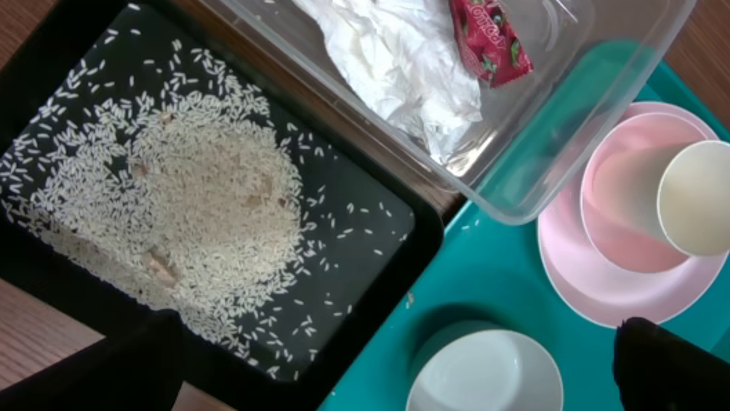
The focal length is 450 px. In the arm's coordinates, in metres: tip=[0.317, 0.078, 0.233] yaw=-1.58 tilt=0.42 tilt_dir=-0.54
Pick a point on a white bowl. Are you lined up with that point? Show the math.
White bowl: at (489, 381)
Spot straight below the gripper: (328, 191)
Offset right in the image ≈ 0.127 m
Offset up in the image ≈ -0.159 m
Image right, in the arm's axes = (cos(yaw), sin(yaw)) = (cos(-1.58), sin(-1.58)) = (-0.009, -1.000)
Image up, in the arm's axes = (-sin(yaw), cos(yaw)) = (1.000, -0.009)
Move = offset right × image right + offset up × image up = 0.127 × (-0.009, -1.000) + (-0.159) × (1.000, -0.009) = (-0.160, -0.126) m
New position = tip + move = (0.317, 0.078) + (-0.160, -0.126) = (0.157, -0.048) m
Distance to move = √((-0.160)² + (-0.126)²) = 0.204 m
Lined up (within 0.02 m)? 0.204 ≥ 0.02, so no
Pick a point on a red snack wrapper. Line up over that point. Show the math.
Red snack wrapper: at (494, 58)
Spot straight below the gripper: (328, 191)
Offset right in the image ≈ 0.102 m
Offset up in the image ≈ 0.091 m
Image right, in the arm's axes = (cos(yaw), sin(yaw)) = (cos(-1.58), sin(-1.58)) = (-0.009, -1.000)
Image up, in the arm's axes = (-sin(yaw), cos(yaw)) = (1.000, -0.009)
Move = offset right × image right + offset up × image up = 0.102 × (-0.009, -1.000) + 0.091 × (1.000, -0.009) = (0.090, -0.103) m
New position = tip + move = (0.317, 0.078) + (0.090, -0.103) = (0.407, -0.025) m
Distance to move = √(0.090² + (-0.103)²) = 0.137 m
Lined up before moving (within 0.02 m)? 0.137 ≥ 0.02, so no
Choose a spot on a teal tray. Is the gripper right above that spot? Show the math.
Teal tray: at (482, 283)
Spot straight below the gripper: (328, 191)
Offset right in the image ≈ 0.121 m
Offset up in the image ≈ -0.077 m
Image right, in the arm's axes = (cos(yaw), sin(yaw)) = (cos(-1.58), sin(-1.58)) = (-0.009, -1.000)
Image up, in the arm's axes = (-sin(yaw), cos(yaw)) = (1.000, -0.009)
Move = offset right × image right + offset up × image up = 0.121 × (-0.009, -1.000) + (-0.077) × (1.000, -0.009) = (-0.078, -0.120) m
New position = tip + move = (0.317, 0.078) + (-0.078, -0.120) = (0.239, -0.042) m
Distance to move = √((-0.078)² + (-0.120)²) = 0.143 m
Lined up (within 0.02 m)? 0.143 ≥ 0.02, so no
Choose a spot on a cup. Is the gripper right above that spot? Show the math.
Cup: at (675, 191)
Spot straight below the gripper: (328, 191)
Offset right in the image ≈ 0.231 m
Offset up in the image ≈ 0.005 m
Image right, in the arm's axes = (cos(yaw), sin(yaw)) = (cos(-1.58), sin(-1.58)) = (-0.009, -1.000)
Image up, in the arm's axes = (-sin(yaw), cos(yaw)) = (1.000, -0.009)
Move = offset right × image right + offset up × image up = 0.231 × (-0.009, -1.000) + 0.005 × (1.000, -0.009) = (0.003, -0.231) m
New position = tip + move = (0.317, 0.078) + (0.003, -0.231) = (0.320, -0.153) m
Distance to move = √(0.003² + (-0.231)²) = 0.231 m
Lined up (within 0.02 m)? 0.231 ≥ 0.02, so no
